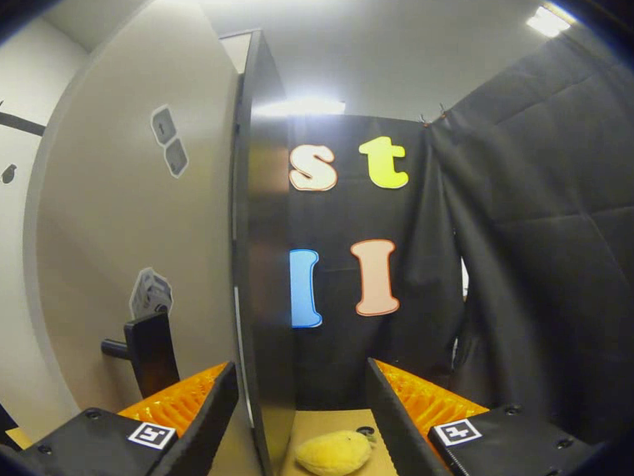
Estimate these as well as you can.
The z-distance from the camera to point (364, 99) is 125.3 centimetres.
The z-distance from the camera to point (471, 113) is 81.9 centimetres.
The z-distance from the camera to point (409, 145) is 112.9 centimetres.
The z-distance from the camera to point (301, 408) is 81.2 centimetres.
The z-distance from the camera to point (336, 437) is 50.7 centimetres.
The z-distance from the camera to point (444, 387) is 84.9 centimetres.
